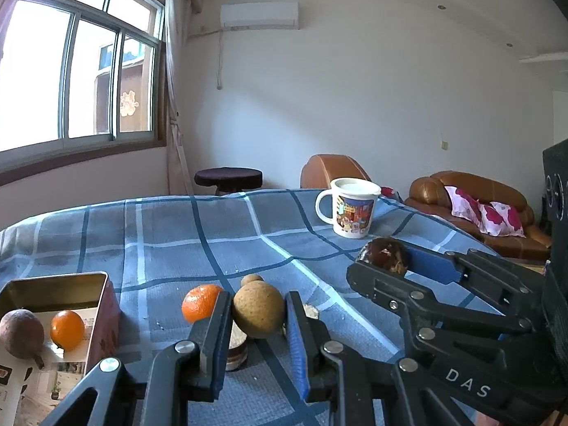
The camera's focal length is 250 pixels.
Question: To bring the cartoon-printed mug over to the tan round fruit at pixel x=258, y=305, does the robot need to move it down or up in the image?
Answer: down

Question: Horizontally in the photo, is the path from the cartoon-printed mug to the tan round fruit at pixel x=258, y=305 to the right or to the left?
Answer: left

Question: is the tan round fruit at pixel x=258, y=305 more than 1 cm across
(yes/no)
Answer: yes

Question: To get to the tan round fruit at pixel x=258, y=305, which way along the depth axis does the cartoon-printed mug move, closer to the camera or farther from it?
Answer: closer

